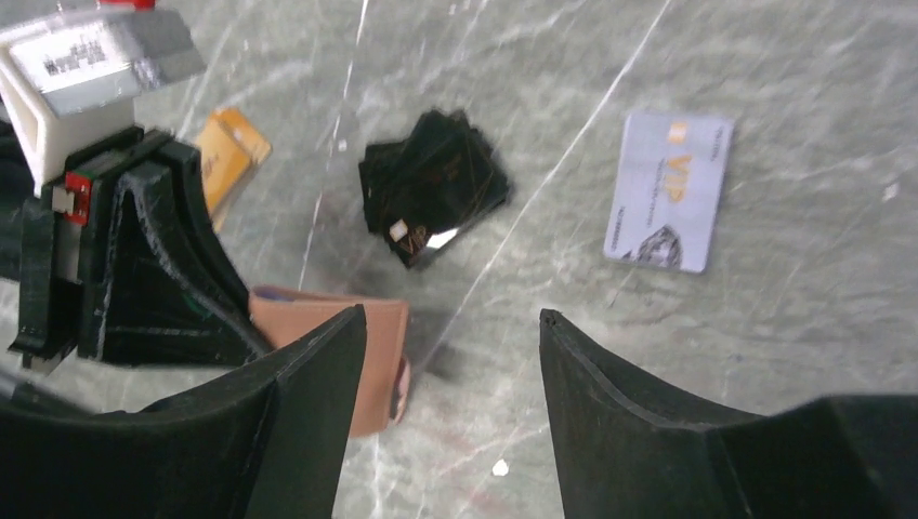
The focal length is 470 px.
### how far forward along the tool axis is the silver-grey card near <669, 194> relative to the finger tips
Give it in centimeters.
Close to 12 cm.

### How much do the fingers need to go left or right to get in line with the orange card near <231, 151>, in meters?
Estimate: 0.18 m to the left.

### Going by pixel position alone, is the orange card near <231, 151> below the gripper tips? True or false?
False.

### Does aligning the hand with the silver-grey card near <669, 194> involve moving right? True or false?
True

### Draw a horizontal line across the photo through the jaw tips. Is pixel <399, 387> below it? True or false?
True.

